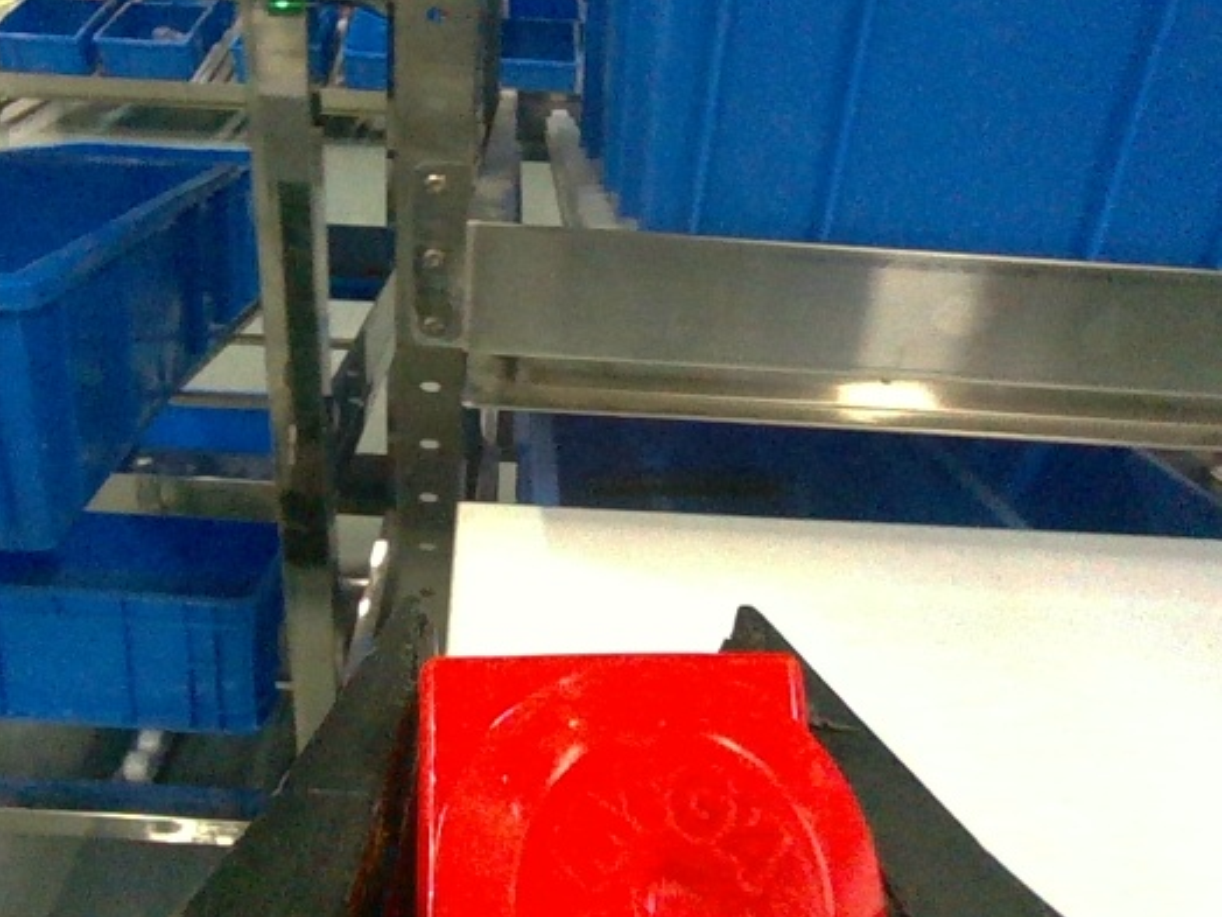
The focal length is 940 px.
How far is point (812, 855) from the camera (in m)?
0.061
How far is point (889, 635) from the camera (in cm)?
46.7
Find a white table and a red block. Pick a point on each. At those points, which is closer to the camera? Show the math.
White table: at (847, 584), depth: about 49.6 cm
Red block: at (630, 822), depth: about 6.3 cm
Compare the depths: 6.3 < 49.6
Answer: red block
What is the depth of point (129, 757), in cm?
92.3
